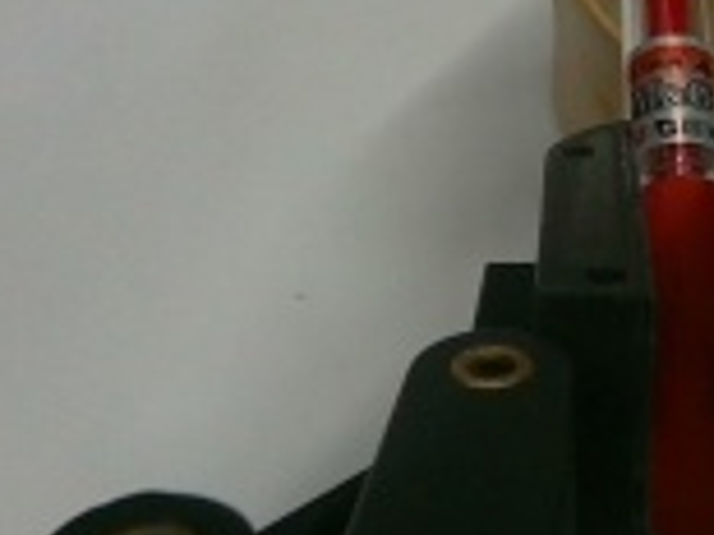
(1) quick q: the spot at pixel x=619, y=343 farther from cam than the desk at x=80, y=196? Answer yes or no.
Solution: no
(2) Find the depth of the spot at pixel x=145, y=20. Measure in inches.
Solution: It's roughly 11.6 inches from the lens.
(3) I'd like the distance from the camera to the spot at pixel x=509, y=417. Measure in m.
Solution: 0.069 meters from the camera.
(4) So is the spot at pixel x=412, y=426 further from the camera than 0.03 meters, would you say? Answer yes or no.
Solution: yes
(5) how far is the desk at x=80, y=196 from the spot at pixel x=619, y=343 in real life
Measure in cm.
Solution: Estimated: 21.6 centimeters.
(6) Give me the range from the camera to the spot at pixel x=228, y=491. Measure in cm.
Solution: Maybe 23.0 centimeters.
